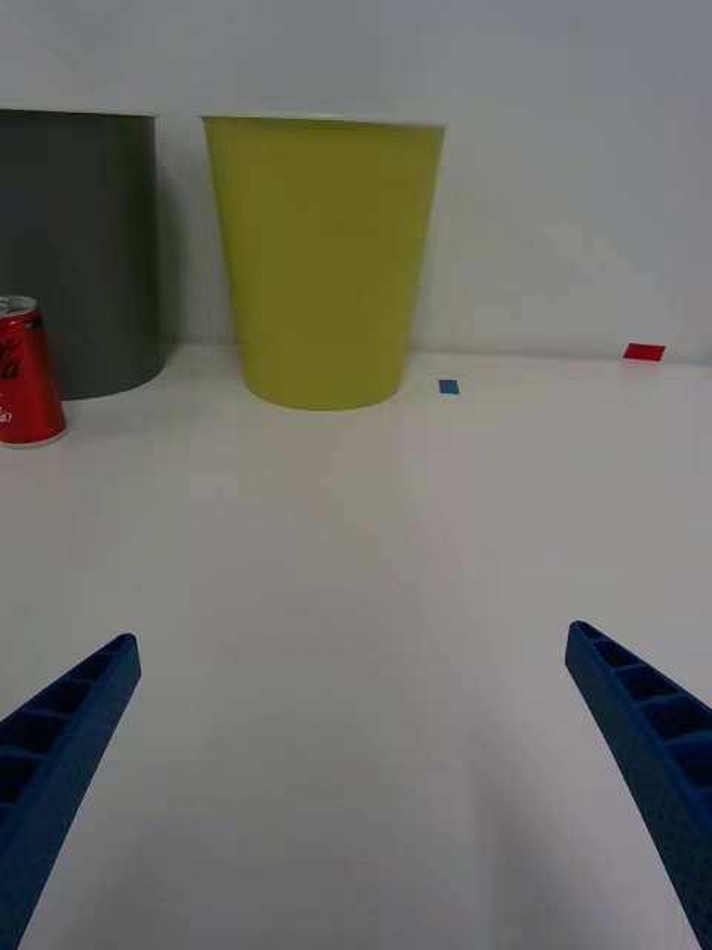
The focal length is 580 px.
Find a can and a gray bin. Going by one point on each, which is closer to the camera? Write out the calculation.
Can: pixel (25, 370), depth ~ 42.1 cm
Gray bin: pixel (74, 244), depth ~ 46.3 cm
Comparison: 42.1 < 46.3
Closer: can
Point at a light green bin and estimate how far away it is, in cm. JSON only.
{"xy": [324, 253], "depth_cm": 44.4}
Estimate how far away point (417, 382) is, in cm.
59.4
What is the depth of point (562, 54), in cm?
51.9
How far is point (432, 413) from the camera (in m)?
0.530
